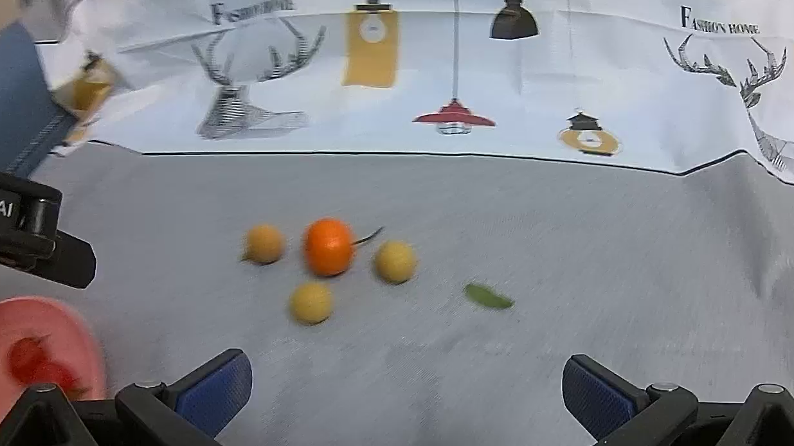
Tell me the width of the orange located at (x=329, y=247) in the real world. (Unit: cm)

3.7

